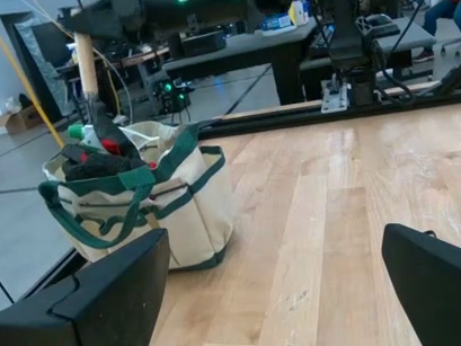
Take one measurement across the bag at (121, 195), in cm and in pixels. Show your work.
True span ~ 18.3 cm
Edges: (42, 195), (231, 195)
Span in pixels = 231 - 42 = 189 px
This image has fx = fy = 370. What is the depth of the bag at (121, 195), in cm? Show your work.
Distance from the camera = focal length * true span / span in pixels = 370 * 18.3 / 189 = 35.8 cm
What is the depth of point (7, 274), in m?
2.193
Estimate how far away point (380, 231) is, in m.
0.383
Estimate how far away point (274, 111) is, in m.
0.839
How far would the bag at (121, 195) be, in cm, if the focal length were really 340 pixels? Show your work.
Distance from the camera = focal length * true span / span in pixels = 340 * 18.3 / 189 = 32.9 cm
